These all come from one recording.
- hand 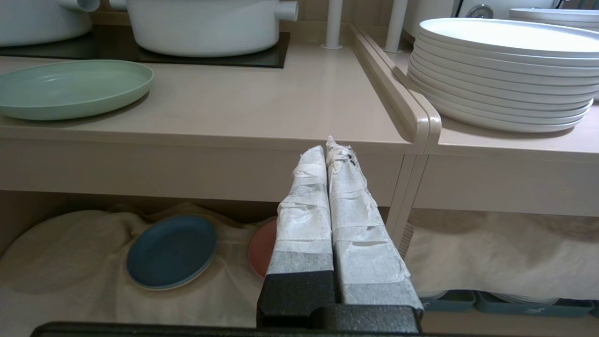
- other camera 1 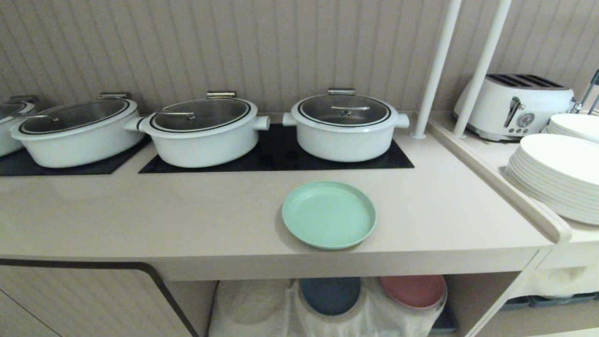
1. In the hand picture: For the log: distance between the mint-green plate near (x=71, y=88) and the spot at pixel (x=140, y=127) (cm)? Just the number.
19.6
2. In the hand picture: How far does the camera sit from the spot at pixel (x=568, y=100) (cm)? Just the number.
32.6
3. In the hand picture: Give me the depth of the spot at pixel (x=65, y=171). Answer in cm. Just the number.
34.4
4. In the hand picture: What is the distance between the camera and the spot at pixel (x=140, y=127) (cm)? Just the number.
32.4
